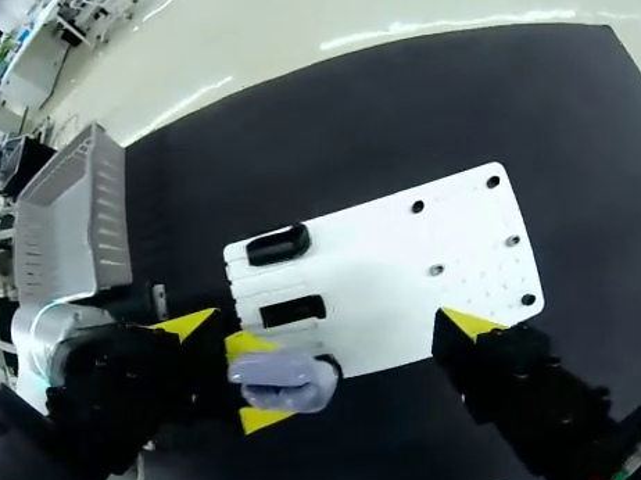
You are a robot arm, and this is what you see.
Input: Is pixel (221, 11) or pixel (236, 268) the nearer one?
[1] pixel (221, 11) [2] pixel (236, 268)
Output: [2] pixel (236, 268)
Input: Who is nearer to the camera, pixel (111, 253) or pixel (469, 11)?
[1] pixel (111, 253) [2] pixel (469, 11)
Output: [1] pixel (111, 253)
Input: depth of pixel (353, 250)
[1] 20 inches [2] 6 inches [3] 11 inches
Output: [3] 11 inches
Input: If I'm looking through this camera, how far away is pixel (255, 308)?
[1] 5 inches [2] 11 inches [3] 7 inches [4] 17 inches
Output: [2] 11 inches
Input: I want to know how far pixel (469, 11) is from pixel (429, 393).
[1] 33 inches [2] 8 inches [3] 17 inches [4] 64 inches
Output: [4] 64 inches
